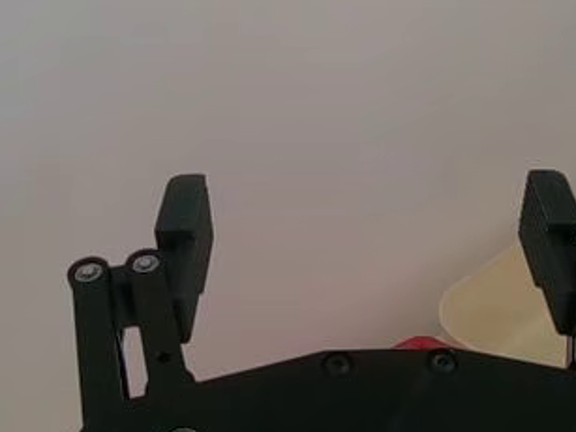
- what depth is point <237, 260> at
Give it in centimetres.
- roughly 47.5 centimetres
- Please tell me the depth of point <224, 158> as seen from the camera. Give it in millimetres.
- roughly 449 millimetres
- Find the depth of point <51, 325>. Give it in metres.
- roughly 0.411 metres
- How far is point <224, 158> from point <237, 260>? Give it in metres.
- roughly 0.067 metres
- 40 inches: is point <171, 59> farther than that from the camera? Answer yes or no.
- no
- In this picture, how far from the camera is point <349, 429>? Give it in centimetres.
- roughly 11.7 centimetres
